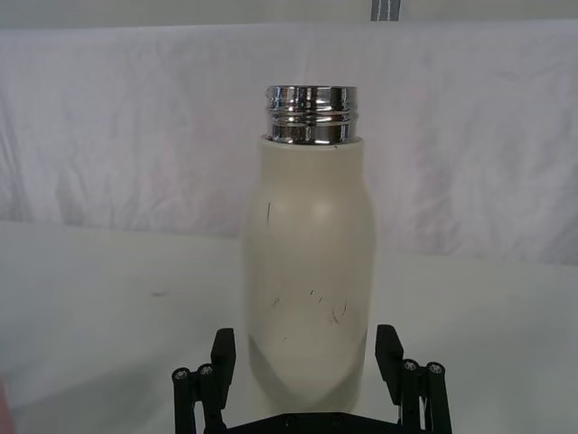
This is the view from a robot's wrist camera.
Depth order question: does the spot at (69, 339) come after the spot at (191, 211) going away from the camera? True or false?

false

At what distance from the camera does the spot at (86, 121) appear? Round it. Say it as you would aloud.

sixty centimetres

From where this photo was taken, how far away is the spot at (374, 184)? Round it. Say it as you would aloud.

fifty-five centimetres

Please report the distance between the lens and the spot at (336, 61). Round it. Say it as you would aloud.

fifty centimetres

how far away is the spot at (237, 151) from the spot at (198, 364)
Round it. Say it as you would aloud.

thirty-five centimetres

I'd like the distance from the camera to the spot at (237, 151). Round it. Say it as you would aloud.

fifty-seven centimetres

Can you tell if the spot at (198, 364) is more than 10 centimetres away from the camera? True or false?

true

